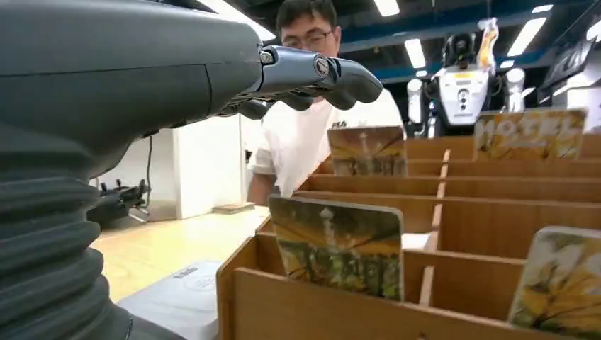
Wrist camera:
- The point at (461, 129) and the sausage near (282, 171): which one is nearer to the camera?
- not in this picture
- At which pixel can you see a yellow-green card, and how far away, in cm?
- (338, 244), 11.9 cm
